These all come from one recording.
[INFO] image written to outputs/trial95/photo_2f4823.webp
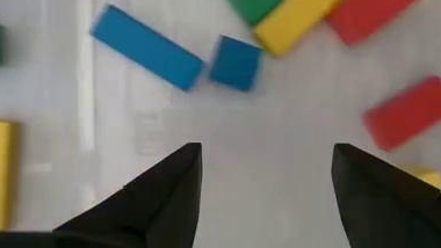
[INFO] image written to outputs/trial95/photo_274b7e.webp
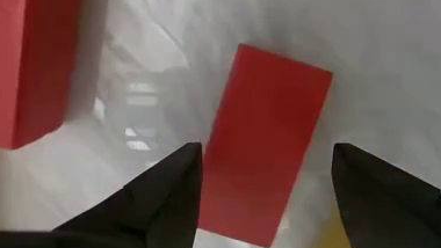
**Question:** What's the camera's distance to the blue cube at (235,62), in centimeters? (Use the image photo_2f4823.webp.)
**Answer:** 24.3 centimeters

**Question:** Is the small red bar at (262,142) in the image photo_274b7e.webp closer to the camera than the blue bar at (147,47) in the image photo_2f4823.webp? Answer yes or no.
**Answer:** Yes

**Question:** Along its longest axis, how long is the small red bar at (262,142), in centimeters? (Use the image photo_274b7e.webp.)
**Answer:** 5.8 centimeters

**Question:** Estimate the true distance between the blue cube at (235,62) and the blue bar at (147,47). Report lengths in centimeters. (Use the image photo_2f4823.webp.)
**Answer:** 6.0 centimeters

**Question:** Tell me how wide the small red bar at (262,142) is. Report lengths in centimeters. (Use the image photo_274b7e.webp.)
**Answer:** 2.8 centimeters

